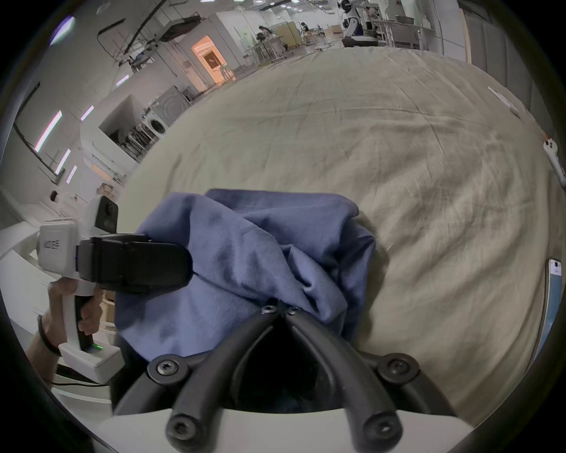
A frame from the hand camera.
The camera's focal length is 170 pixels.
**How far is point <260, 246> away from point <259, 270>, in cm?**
Around 1.5 cm, point to point.

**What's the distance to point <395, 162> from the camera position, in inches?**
About 4.9 in from the camera.

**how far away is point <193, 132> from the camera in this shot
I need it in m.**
Roughly 0.401 m.

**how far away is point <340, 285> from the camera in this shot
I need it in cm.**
Point <340, 285> sits about 10.3 cm away.

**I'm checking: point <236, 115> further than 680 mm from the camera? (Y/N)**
N

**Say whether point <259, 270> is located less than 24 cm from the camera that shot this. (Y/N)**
Y

